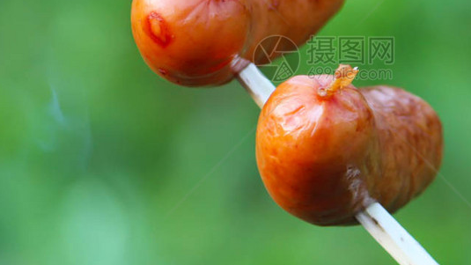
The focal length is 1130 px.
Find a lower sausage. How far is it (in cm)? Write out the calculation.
Pixel: (344, 146)
Opposite edges: (256, 148), (441, 146)
Apparent span = sqrt((441 - 256)^2 + (148 - 146)^2) = 185 px
True span: about 3.7 cm
Depth = focal length * true span / apparent span = 1130 * 3.7 / 185 = 22.6 cm
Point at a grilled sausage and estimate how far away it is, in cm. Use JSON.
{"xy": [235, 3], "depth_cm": 23.9}
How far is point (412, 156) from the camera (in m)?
0.256
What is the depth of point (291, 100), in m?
0.220
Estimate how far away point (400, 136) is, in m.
0.253
